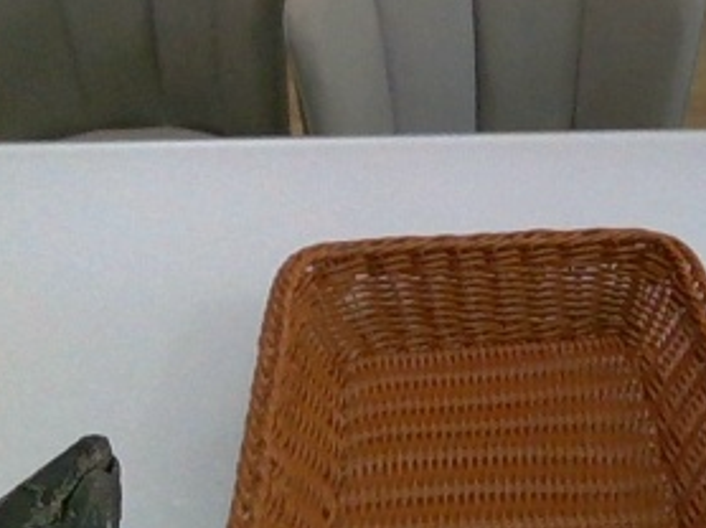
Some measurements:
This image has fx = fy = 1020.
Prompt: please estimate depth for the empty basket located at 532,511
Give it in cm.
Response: 50.7 centimetres

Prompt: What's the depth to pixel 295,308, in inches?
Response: 22.4 inches

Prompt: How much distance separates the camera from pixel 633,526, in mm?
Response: 493 millimetres

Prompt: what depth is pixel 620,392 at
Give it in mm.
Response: 572 millimetres

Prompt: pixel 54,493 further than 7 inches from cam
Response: no

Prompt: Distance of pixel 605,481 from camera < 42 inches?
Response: yes

